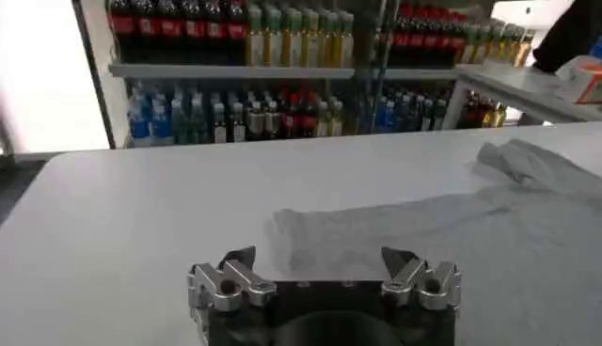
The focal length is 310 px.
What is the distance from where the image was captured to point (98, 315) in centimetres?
22.5

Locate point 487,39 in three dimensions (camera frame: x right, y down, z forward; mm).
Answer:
(861, -641, 1425)

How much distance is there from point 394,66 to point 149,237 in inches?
49.97

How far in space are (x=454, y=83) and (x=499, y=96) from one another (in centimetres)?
58.4

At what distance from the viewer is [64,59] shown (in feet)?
4.842

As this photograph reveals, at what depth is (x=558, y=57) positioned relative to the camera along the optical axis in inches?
51.27

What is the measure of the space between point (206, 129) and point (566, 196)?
3.639 feet

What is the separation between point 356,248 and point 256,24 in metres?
1.024

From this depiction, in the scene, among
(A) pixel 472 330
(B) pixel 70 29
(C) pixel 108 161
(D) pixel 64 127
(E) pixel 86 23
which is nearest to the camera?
(A) pixel 472 330

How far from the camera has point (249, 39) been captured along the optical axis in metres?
1.112

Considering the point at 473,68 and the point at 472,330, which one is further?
the point at 473,68

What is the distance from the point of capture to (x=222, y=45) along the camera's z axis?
1106mm

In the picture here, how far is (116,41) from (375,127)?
108.3 centimetres

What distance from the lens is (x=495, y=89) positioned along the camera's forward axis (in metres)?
1.119

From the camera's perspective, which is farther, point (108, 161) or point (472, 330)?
point (108, 161)

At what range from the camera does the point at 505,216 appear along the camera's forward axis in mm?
378

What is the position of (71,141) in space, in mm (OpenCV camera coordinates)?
(-1251, -194, 1667)

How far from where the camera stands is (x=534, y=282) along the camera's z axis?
29.0cm

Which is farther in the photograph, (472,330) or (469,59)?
(469,59)

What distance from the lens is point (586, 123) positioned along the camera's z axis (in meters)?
0.729

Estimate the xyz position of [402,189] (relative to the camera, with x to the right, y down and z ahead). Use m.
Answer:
(0.132, 0.016, 0.409)

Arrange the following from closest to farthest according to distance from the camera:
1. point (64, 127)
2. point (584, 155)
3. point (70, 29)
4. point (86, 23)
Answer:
point (584, 155), point (86, 23), point (70, 29), point (64, 127)

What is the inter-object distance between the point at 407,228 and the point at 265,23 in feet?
3.364
